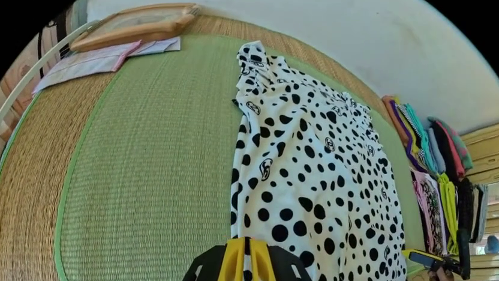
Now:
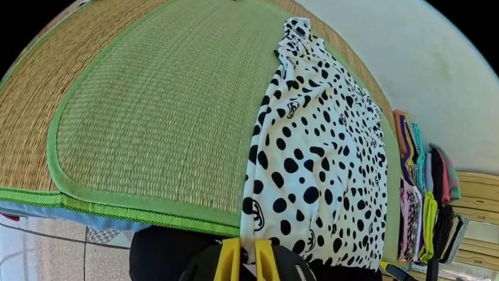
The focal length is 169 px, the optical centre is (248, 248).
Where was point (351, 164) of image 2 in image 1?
[350, 194]
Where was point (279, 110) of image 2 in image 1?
[251, 181]
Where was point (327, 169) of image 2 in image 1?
[323, 217]
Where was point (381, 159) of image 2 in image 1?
[384, 164]
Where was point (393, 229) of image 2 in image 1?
[415, 229]
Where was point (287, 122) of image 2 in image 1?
[265, 185]
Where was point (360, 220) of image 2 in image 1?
[372, 249]
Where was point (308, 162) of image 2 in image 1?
[296, 224]
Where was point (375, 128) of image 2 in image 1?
[368, 132]
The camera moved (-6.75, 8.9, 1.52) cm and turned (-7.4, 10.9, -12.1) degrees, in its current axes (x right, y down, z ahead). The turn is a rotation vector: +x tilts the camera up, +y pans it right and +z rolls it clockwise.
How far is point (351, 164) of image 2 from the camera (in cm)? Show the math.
In image 1: (350, 194)
Lens distortion: too large to triangulate
Depth ~ 36.4 cm
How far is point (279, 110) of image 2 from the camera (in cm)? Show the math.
In image 1: (251, 181)
Lens distortion: too large to triangulate
Depth ~ 22.3 cm
